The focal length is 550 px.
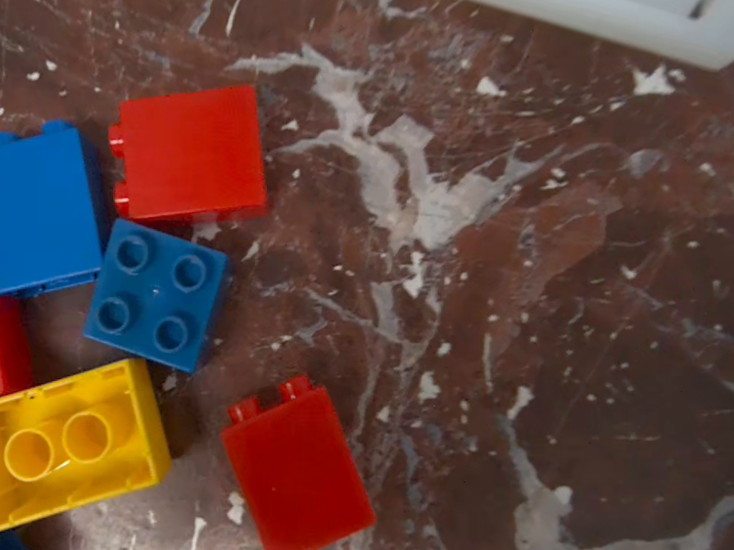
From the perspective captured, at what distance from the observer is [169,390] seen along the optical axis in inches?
6.31

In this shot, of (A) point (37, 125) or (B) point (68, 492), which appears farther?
(A) point (37, 125)

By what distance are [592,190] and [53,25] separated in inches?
6.76

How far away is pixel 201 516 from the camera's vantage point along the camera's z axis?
15.8cm

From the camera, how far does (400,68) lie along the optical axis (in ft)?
0.587

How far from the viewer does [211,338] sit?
0.508ft

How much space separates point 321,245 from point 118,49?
0.276ft

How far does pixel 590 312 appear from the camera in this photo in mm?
181

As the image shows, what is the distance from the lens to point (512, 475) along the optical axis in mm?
173

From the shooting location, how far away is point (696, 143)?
0.625 feet

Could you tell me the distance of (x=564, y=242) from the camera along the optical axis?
182mm

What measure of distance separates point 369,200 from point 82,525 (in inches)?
5.05

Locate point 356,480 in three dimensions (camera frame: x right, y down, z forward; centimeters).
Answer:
(-0.4, 5.3, 15.0)

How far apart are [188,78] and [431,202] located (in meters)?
0.083

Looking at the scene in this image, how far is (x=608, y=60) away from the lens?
0.189 meters

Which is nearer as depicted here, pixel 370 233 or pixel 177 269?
pixel 177 269

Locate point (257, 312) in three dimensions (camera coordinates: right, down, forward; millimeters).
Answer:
(-34, 11, 166)

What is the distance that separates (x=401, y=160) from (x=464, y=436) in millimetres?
81

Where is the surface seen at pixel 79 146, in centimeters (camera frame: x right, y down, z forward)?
(-8.1, -3.4, 14.7)

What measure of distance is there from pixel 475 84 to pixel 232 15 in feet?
0.253

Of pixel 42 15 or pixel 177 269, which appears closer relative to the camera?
pixel 177 269
